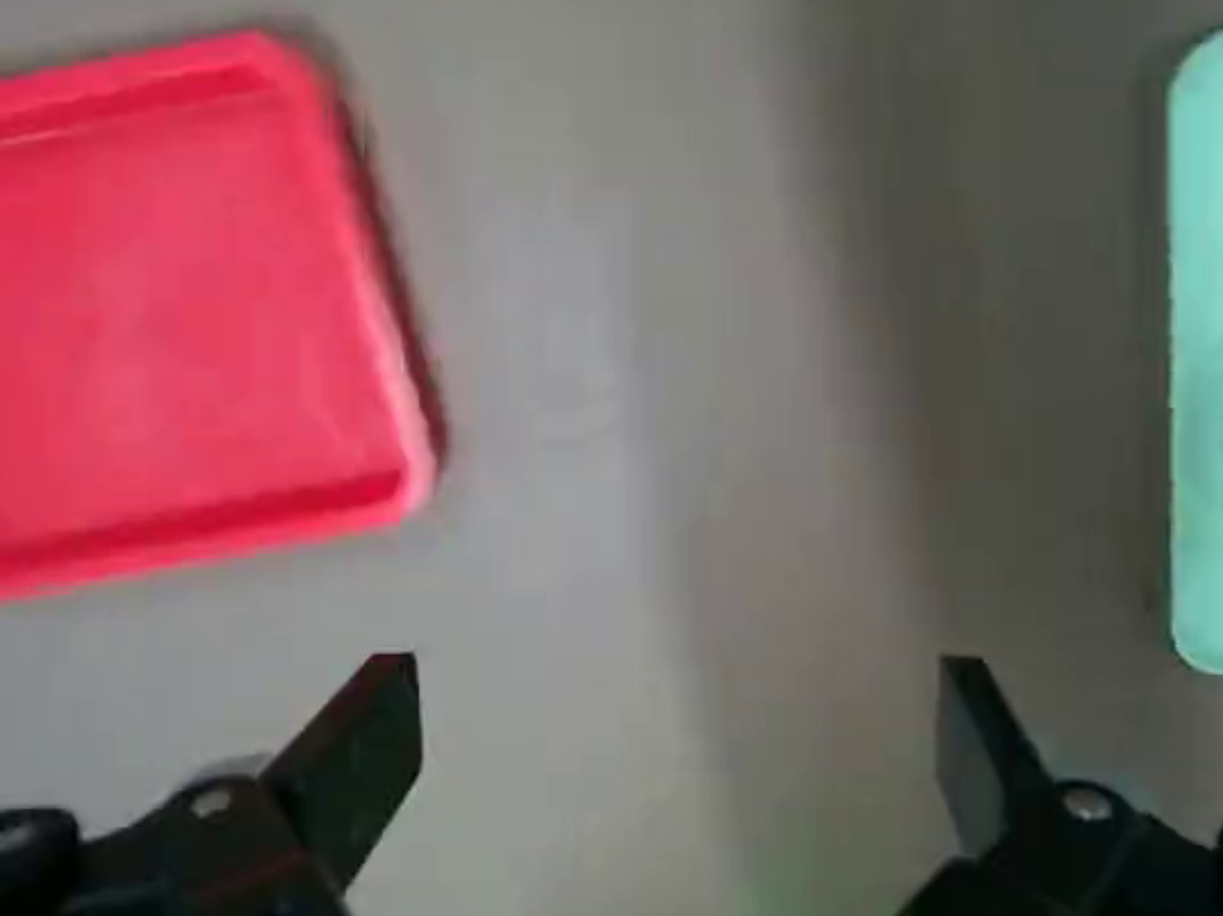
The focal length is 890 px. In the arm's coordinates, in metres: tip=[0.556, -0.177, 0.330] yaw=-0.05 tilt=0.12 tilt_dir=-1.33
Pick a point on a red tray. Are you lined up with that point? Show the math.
Red tray: at (210, 399)
Going straight down, the gripper lands at: (707, 334)
Offset right in the image: about -0.273 m
Offset up in the image: about -0.036 m
Image right, in the arm's axes = (cos(yaw), sin(yaw)) = (cos(-0.05), sin(-0.05)) = (0.999, -0.050)
Image up, in the arm's axes = (-sin(yaw), cos(yaw)) = (0.050, 0.999)
Move = offset right * image right + offset up * image up = -0.273 * (0.999, -0.050) + (-0.036) * (0.050, 0.999) = (-0.275, -0.022) m
Goal = tip + move = (0.556, -0.177) + (-0.275, -0.022) = (0.281, -0.199) m
Length of the move = sqrt((-0.275)^2 + (-0.022)^2) = 0.276 m
Lined up (within 0.02 m)? 0.276 >= 0.02, so no
